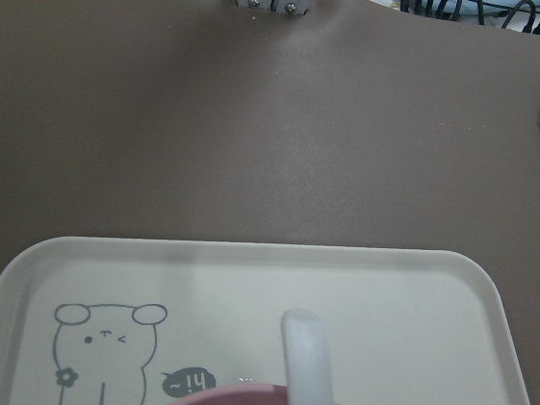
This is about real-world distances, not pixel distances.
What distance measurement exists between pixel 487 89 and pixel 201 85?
265 millimetres

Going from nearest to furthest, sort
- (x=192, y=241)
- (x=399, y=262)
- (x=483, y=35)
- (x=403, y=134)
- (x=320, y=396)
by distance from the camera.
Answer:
(x=320, y=396)
(x=192, y=241)
(x=399, y=262)
(x=403, y=134)
(x=483, y=35)

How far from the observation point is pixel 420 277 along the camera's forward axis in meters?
0.31

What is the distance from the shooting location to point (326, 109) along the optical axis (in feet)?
1.19

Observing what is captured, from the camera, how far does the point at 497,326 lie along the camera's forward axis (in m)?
0.29

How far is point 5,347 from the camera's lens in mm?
234

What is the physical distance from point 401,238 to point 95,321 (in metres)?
0.21

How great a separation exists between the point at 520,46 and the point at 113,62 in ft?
1.30

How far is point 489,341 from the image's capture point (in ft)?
0.96

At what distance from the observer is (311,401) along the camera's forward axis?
0.15 meters

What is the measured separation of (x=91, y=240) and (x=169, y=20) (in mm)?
205

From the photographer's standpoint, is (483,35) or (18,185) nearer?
(18,185)

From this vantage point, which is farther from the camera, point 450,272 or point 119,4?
point 119,4

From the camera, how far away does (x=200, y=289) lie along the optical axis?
0.27m

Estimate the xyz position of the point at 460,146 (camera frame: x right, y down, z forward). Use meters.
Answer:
(0.160, -0.047, 0.374)

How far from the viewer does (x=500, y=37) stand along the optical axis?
45.7 centimetres

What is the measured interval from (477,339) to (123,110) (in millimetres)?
290

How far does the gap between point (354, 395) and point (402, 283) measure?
8.2 centimetres

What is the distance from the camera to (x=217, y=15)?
38.8 cm

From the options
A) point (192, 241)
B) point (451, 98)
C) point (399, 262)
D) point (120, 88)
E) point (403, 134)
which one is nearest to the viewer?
point (192, 241)

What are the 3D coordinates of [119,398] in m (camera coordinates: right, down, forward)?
(-0.079, 0.104, 0.237)

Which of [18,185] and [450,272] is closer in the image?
[18,185]

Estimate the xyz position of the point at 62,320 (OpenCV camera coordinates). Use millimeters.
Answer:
(-115, 65, 249)
